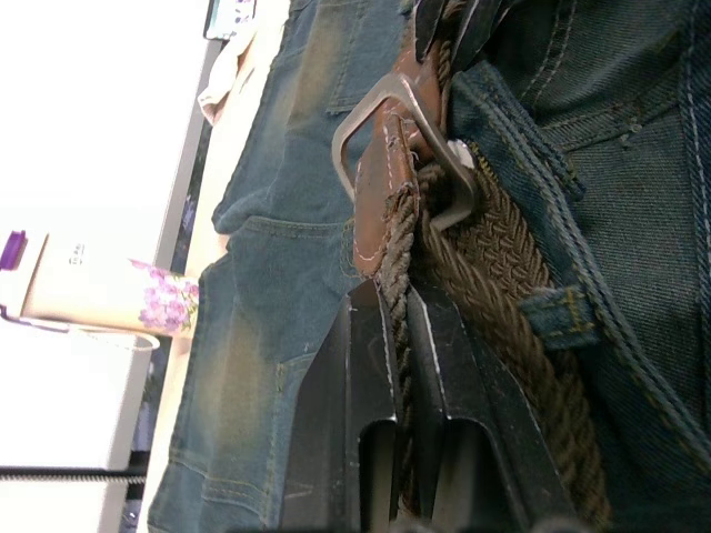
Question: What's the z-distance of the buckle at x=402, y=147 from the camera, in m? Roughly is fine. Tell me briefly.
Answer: The z-distance from the camera to the buckle at x=402, y=147 is 0.11 meters.

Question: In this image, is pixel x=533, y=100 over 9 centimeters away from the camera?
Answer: yes

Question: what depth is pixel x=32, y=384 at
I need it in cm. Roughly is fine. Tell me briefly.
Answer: Pixel x=32, y=384 appears at a camera distance of 59 centimeters.

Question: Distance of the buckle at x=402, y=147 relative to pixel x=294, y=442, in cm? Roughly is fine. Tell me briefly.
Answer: Going straight from pixel x=294, y=442 to the buckle at x=402, y=147 covers 8 centimeters.

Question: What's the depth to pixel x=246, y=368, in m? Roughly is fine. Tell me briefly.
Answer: Relative to the camera, pixel x=246, y=368 sits at a depth of 0.33 meters.

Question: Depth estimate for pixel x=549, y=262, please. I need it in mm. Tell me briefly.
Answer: The depth of pixel x=549, y=262 is 108 millimeters.

